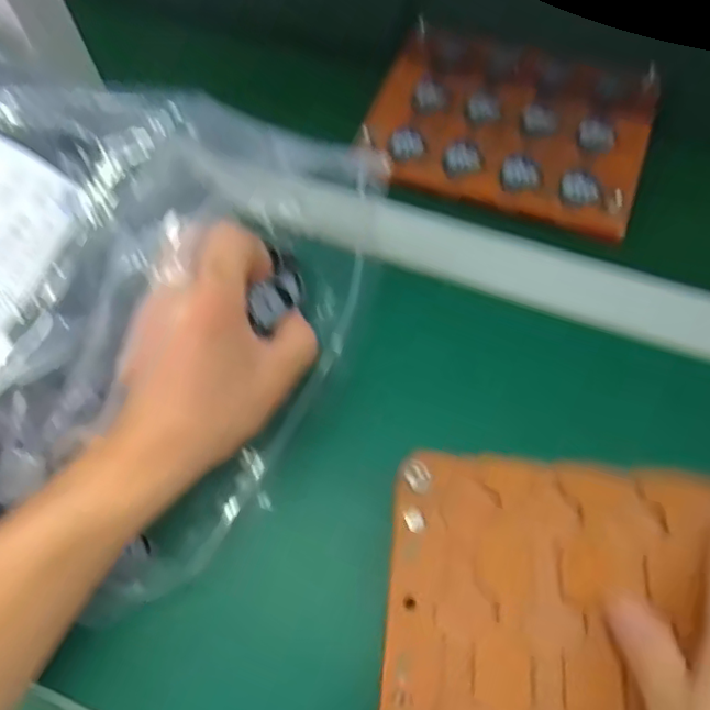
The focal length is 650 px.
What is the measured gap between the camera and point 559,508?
1.070 ft

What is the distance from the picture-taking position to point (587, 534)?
1.043 feet

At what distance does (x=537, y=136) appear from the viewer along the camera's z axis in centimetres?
44.9

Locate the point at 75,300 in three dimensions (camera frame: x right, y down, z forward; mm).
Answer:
(-136, -27, 315)

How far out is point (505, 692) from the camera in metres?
0.292

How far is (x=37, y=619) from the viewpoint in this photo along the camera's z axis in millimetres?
283

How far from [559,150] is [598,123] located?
37 millimetres

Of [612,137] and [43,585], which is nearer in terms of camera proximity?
[43,585]

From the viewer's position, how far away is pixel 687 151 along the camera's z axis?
0.593 metres

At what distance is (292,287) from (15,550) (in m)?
0.204

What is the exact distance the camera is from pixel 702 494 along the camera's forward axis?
1.065 feet

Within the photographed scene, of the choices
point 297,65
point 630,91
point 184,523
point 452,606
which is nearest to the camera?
point 452,606

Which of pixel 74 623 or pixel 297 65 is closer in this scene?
pixel 74 623

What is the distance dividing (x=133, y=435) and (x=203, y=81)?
1.404ft

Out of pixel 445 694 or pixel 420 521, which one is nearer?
pixel 445 694

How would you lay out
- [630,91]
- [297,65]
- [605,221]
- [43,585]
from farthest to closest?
1. [297,65]
2. [630,91]
3. [605,221]
4. [43,585]

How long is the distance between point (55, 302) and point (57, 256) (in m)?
0.022

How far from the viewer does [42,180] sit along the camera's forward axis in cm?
30.6

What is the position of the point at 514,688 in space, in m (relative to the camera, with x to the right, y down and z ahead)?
(0.072, 0.151, 0.292)

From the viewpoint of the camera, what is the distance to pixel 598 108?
0.456m

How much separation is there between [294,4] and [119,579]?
0.528 metres

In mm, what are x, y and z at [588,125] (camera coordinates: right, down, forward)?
(162, -159, 449)

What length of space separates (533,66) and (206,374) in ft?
1.146
